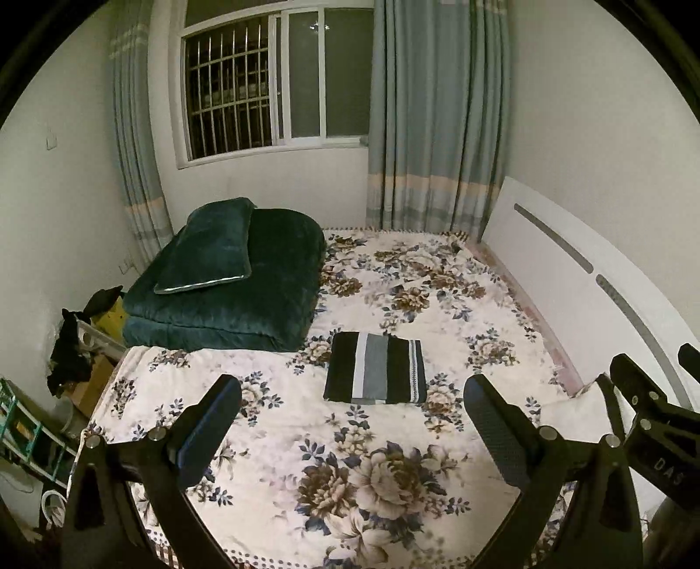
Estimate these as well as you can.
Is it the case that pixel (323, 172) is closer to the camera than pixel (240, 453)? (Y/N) N
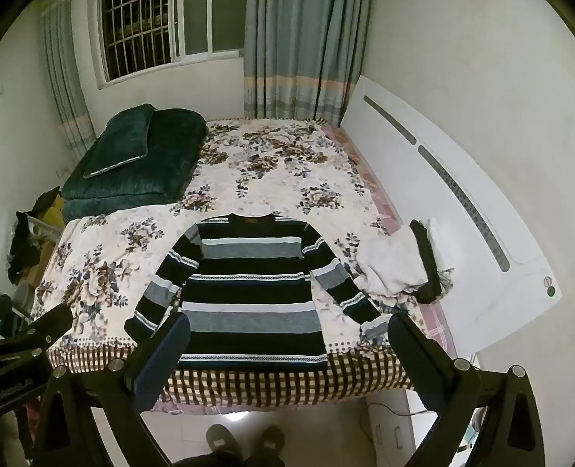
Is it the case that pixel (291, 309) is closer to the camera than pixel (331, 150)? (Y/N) Y
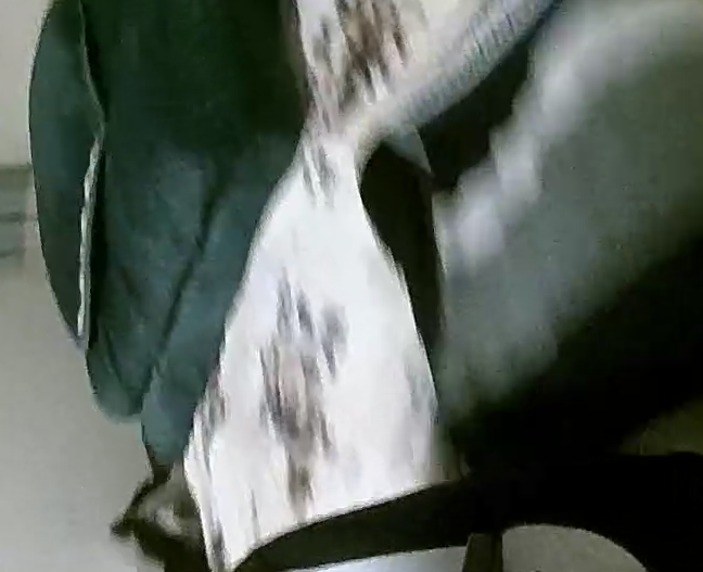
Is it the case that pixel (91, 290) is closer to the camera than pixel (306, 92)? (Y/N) N
